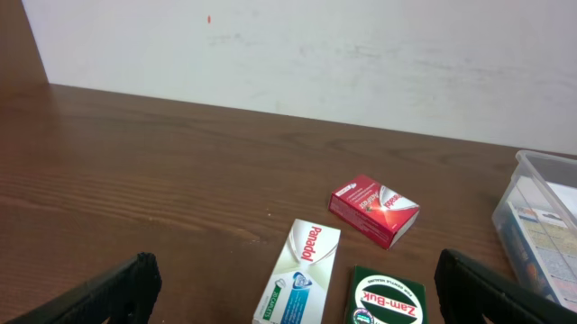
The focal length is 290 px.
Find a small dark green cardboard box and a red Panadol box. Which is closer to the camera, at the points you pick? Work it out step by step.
Small dark green cardboard box: pixel (385, 296), depth: about 25.0 cm
Red Panadol box: pixel (371, 207), depth: about 34.2 cm
Depths: 25.0 < 34.2
Closer: small dark green cardboard box
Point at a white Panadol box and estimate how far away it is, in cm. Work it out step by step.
Pixel: (291, 305)
Edge pixels: (273, 271), (328, 283)
Apparent size = sqrt((328 - 273)^2 + (283 - 271)^2) = 56 px
Actual size: about 4.9 cm
Depth = focal length * actual size / apparent size = 290 * 4.9 / 56 = 25.4 cm
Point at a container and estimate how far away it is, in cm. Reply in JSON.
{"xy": [535, 211], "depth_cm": 30.2}
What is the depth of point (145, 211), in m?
0.337
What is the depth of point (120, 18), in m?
0.537
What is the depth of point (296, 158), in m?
0.472
